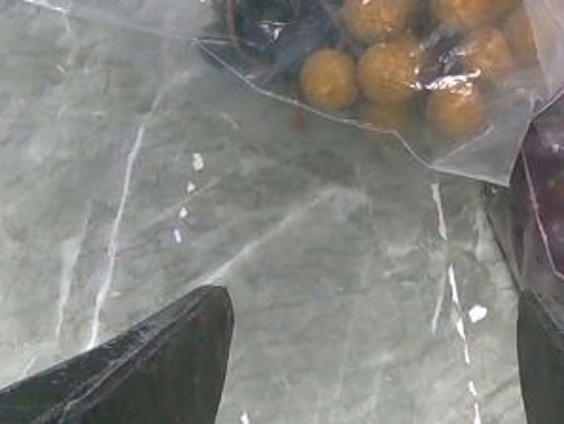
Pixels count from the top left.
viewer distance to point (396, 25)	25.3 cm
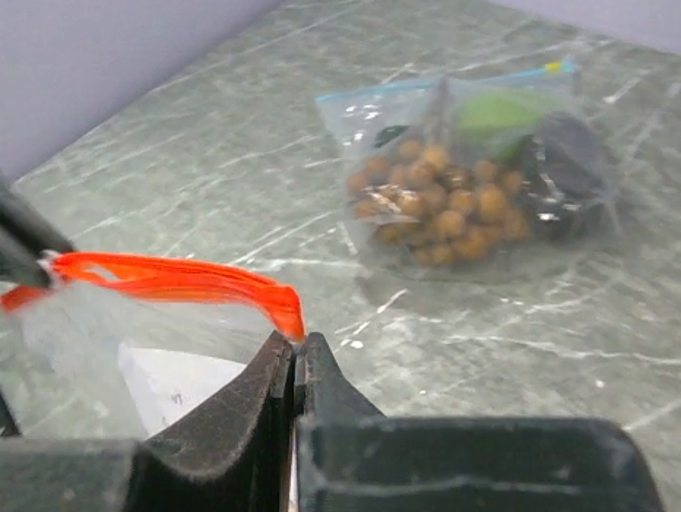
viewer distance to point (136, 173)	67.2 cm
